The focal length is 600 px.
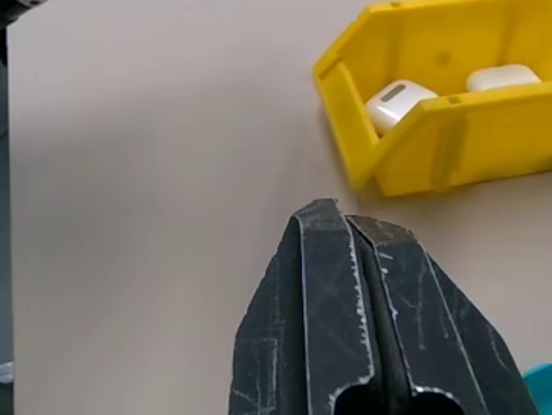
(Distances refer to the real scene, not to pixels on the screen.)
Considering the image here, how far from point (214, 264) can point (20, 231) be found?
0.425 ft

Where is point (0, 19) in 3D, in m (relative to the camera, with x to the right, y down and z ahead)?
(-0.153, -0.105, 0.337)

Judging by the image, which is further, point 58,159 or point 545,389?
point 58,159

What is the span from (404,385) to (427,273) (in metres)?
0.016

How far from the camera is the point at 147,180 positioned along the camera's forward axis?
0.409 meters

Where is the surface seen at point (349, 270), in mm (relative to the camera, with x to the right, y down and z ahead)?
(9, 7, 71)

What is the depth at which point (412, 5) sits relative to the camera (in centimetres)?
40.0

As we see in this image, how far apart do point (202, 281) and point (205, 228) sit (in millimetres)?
40

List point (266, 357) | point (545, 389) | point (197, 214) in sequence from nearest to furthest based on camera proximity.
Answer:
1. point (266, 357)
2. point (545, 389)
3. point (197, 214)

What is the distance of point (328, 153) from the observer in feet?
1.365

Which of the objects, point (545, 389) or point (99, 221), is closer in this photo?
point (545, 389)

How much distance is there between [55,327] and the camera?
1.114ft

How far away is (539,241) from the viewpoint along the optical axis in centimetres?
35.6

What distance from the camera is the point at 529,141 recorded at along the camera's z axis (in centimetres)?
36.4

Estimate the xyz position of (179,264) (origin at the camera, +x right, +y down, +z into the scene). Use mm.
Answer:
(-57, 34, 362)

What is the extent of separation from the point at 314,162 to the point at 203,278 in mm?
115

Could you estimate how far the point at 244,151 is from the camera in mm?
423

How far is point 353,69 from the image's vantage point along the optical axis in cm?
42.1

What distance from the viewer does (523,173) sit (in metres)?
0.389

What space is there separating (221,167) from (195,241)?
6.5 cm

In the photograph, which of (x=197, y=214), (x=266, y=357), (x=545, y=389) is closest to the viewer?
(x=266, y=357)

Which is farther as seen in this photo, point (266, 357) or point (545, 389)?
point (545, 389)

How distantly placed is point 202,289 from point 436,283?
0.943ft
